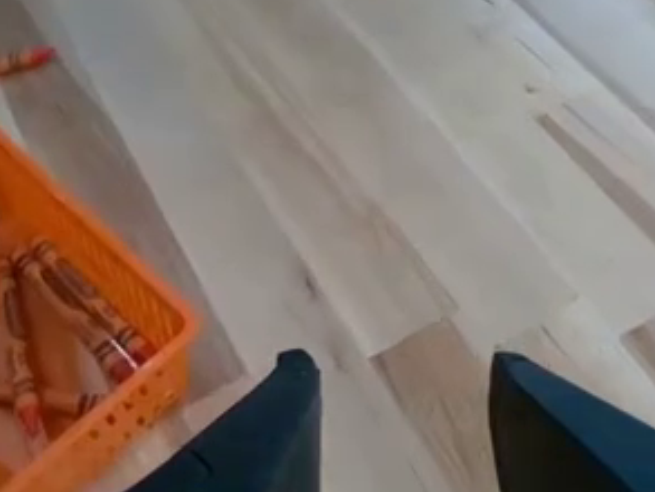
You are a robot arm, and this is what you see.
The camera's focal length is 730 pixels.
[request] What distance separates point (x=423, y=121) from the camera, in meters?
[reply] Somewhere near 0.356 m.
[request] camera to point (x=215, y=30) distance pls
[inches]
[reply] It's roughly 15.8 in from the lens.
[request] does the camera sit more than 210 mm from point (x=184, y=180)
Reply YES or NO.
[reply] YES.
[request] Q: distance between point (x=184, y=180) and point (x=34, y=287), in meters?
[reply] Approximately 0.083 m.
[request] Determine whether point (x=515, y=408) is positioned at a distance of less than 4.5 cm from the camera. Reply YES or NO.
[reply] NO.
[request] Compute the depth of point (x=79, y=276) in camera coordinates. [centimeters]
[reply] Approximately 30.6 cm.
